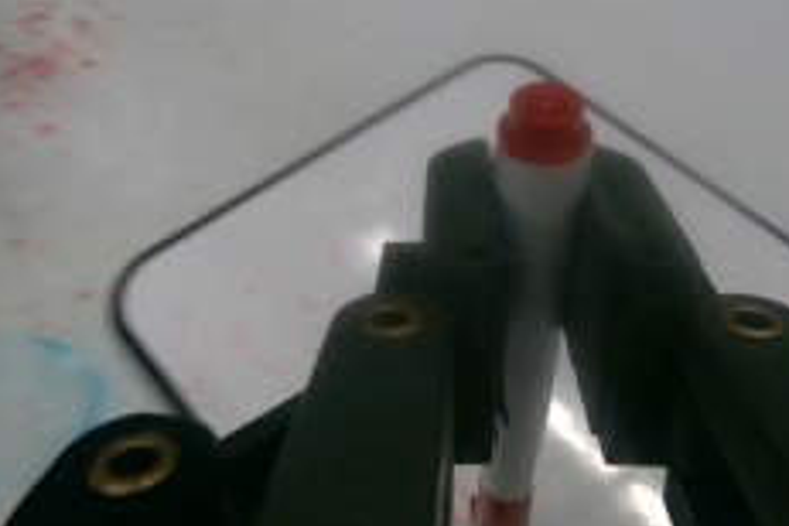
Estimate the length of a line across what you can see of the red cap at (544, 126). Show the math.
Real size ~ 1.0 cm
Edges: (544, 83), (544, 162)
Apparent size = 162 - 83 = 79 px
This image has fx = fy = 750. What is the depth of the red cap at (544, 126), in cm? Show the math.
Distance from the camera = focal length * real size / apparent size = 750 * 1.0 / 79 = 9.5 cm
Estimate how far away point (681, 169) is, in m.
0.240
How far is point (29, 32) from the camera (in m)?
0.268
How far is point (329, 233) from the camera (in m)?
0.214
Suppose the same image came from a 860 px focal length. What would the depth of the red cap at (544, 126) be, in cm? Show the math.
Distance from the camera = focal length * real size / apparent size = 860 * 1.0 / 79 = 10.9 cm
